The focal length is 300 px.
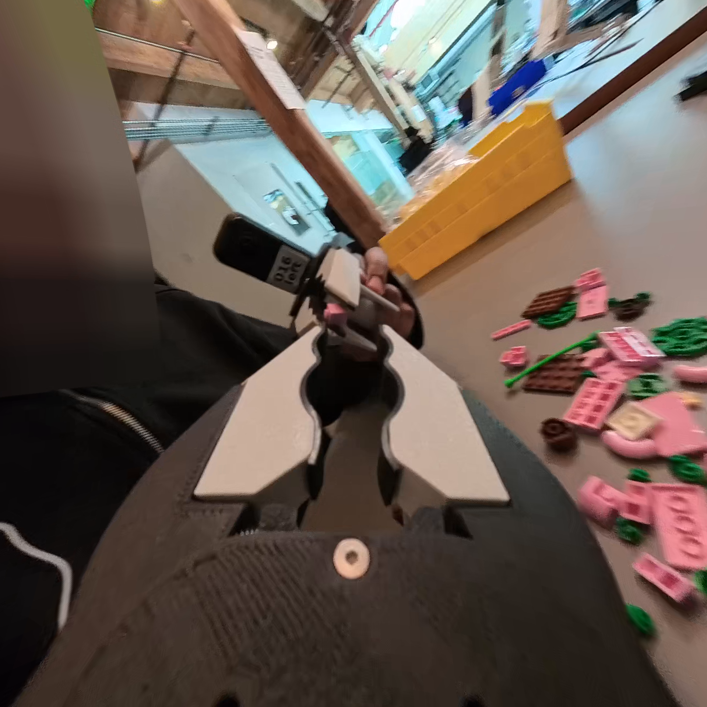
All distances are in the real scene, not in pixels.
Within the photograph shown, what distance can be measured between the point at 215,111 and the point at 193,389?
529.8 cm

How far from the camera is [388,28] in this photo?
475.7 cm

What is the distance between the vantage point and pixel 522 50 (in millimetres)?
4196

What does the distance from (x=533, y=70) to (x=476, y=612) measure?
7.179 ft

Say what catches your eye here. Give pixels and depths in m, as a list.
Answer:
- yellow plastic bin (478, 199): 0.447 m
- brick (335, 314): 0.155 m

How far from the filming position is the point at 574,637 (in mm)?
42

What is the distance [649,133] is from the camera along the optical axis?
35.8 centimetres

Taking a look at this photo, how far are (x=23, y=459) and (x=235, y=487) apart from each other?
0.256 meters

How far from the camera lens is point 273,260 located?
0.272 meters

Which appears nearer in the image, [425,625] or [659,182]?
[425,625]

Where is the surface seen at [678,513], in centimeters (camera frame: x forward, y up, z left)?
(11.6, -6.2, -12.7)

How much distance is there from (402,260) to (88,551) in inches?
20.72

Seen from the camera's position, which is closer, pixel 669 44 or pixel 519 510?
pixel 519 510

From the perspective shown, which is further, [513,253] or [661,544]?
[513,253]

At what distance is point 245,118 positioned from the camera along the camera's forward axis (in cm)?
437.7

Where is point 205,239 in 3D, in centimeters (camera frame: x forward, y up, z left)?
(356.6, 137.5, 177.7)

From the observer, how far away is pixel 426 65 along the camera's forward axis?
496.3 centimetres

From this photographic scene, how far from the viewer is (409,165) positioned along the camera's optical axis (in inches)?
124.77
